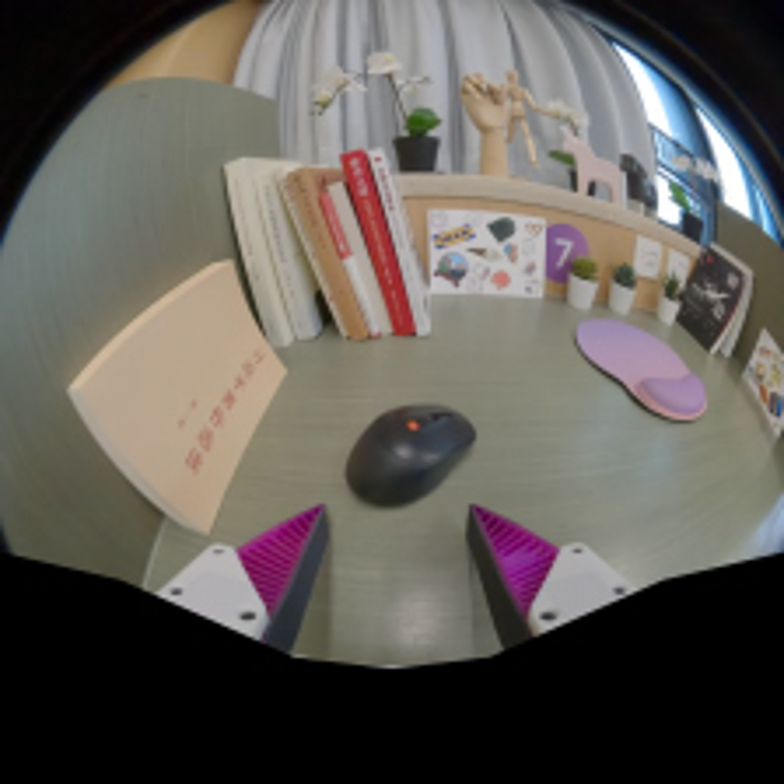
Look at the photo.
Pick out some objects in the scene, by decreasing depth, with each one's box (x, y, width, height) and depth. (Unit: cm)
sticker sheet: [427, 210, 119, 88], 47.0 cm
small potted succulent: [567, 256, 31, 52], 44.0 cm
small potted succulent: [609, 262, 28, 53], 42.5 cm
white book: [248, 158, 74, 182], 36.5 cm
white book: [368, 147, 62, 189], 36.4 cm
white book: [224, 158, 70, 188], 31.9 cm
red book: [340, 150, 76, 186], 29.1 cm
white book: [329, 182, 63, 154], 29.1 cm
brown book: [280, 168, 91, 172], 27.3 cm
black computer mouse: [346, 406, 130, 98], 20.6 cm
beige book: [66, 262, 221, 270], 19.2 cm

